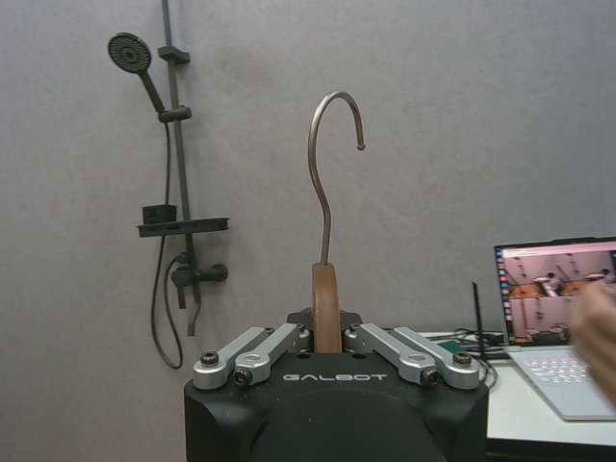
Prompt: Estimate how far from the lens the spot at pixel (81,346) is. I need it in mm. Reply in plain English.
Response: In this image, the depth of the spot at pixel (81,346) is roughly 1438 mm.

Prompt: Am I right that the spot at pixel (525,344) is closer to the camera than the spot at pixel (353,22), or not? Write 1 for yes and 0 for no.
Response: 1

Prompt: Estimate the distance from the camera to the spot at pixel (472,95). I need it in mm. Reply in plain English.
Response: The scene depth at the spot at pixel (472,95) is 1024 mm.

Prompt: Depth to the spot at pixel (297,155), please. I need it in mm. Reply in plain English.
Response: From the look of it, the spot at pixel (297,155) is 1161 mm from the camera.

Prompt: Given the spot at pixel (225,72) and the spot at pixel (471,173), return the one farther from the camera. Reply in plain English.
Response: Of the spot at pixel (225,72) and the spot at pixel (471,173), the more remote from the camera is the spot at pixel (225,72).

